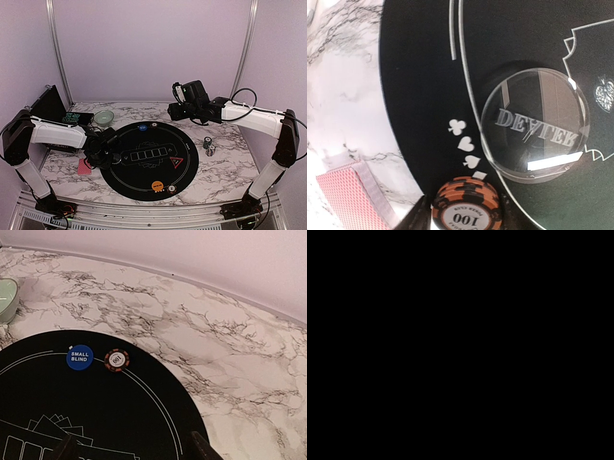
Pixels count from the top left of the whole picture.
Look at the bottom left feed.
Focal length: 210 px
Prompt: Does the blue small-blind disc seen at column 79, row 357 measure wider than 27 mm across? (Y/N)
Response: Y

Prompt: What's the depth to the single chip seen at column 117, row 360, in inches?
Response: About 13.1 in

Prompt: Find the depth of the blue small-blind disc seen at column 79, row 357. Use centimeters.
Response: About 34.8 cm

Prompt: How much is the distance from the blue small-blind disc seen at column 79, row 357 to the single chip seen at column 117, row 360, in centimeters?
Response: About 6.8 cm

